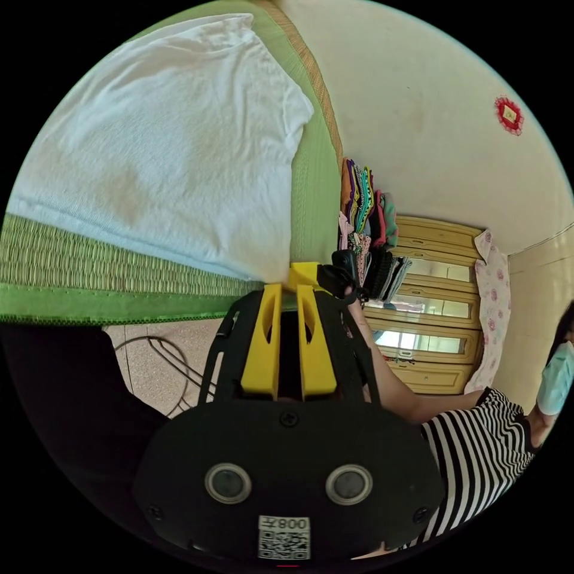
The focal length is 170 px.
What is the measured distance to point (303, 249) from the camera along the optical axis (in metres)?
0.387

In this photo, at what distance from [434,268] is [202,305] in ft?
6.544

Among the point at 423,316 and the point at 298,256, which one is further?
the point at 423,316

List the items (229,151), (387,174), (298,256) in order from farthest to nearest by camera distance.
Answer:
(387,174)
(298,256)
(229,151)

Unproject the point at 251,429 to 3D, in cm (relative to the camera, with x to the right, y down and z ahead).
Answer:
(-1.2, 4.4, 4.3)

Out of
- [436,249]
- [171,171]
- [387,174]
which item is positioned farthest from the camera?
[436,249]

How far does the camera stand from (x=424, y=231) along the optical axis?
4.467ft

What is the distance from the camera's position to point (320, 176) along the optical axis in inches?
18.57

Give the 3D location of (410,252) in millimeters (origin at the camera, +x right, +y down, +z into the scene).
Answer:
(1242, -416, 1429)

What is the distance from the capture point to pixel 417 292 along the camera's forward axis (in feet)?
4.647

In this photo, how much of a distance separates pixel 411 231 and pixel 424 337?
112.6 cm

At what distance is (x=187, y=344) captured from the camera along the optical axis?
2.345 ft

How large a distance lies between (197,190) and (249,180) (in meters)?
0.087

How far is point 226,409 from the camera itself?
0.159ft

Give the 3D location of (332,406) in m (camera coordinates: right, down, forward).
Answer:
(0.015, 0.040, 0.050)

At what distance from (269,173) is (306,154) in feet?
0.733

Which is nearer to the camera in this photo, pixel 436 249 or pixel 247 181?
pixel 247 181

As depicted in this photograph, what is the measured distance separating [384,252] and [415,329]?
0.897 metres

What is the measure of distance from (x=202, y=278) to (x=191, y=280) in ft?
0.039

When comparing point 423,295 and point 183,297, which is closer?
point 183,297

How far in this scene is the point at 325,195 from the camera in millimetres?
539

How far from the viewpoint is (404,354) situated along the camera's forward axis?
145.3 centimetres

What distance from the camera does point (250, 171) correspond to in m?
0.183
